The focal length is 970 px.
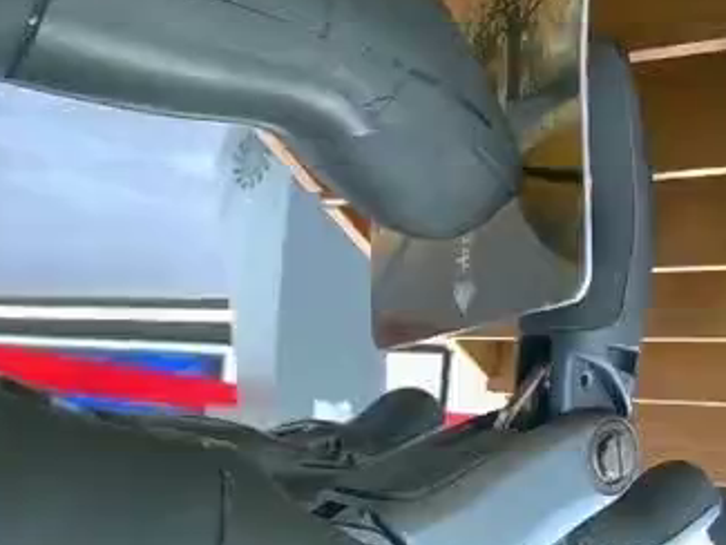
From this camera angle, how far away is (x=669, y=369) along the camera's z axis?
23.4cm

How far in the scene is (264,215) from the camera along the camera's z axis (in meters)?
1.366

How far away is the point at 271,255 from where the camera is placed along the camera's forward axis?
1.334 metres

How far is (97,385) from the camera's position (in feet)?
4.609

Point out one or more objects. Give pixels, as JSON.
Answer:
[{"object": "glossy printed card", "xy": [505, 128]}]

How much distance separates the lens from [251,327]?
4.427 ft
